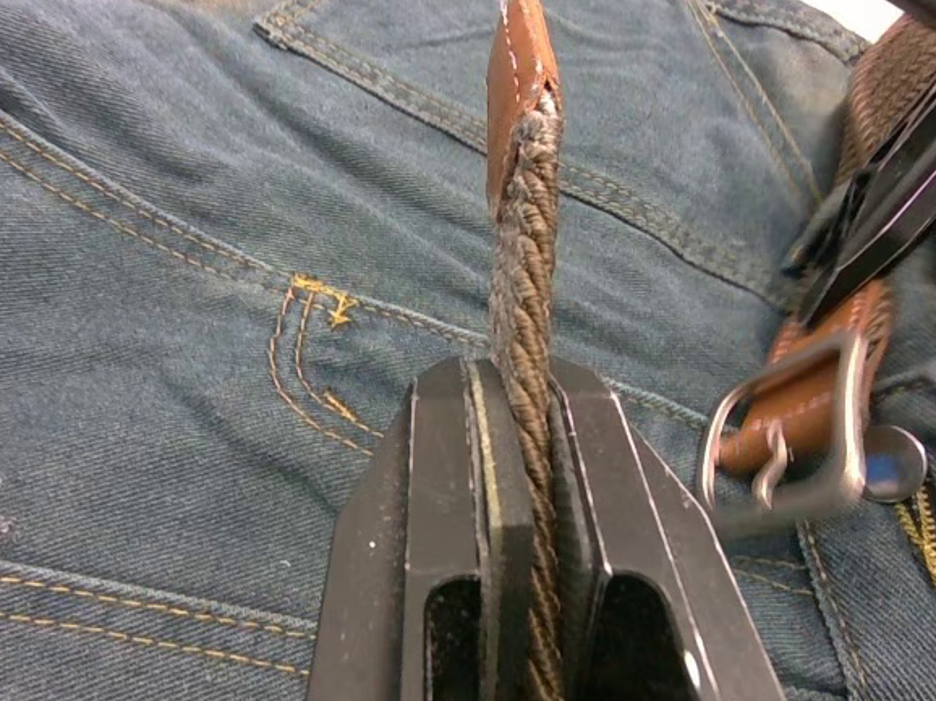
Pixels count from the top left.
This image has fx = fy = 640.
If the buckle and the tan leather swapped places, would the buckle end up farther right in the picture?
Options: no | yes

no

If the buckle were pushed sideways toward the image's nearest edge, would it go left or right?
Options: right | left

right

